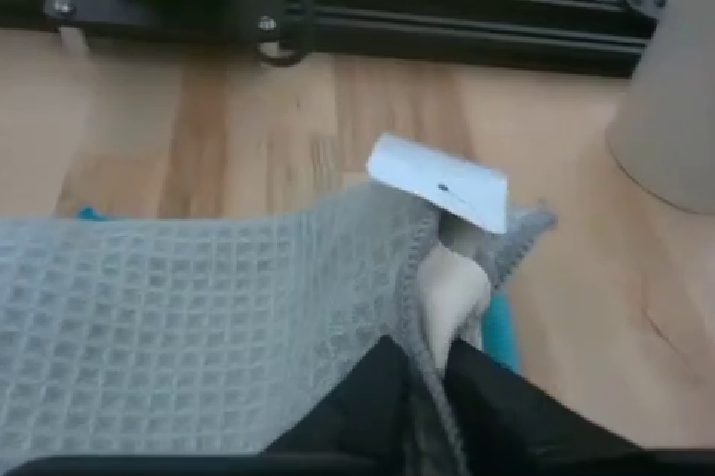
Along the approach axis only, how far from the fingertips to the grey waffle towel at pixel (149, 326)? 55 millimeters
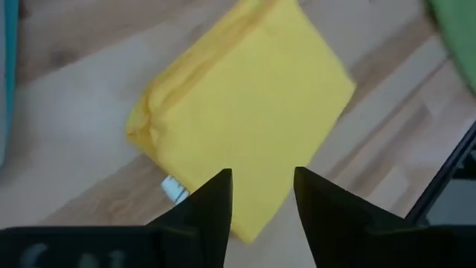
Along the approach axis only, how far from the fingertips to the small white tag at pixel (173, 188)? 77 millimeters
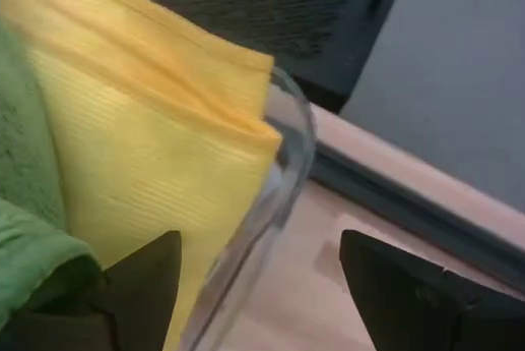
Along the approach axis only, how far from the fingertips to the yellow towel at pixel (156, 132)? 26 millimeters
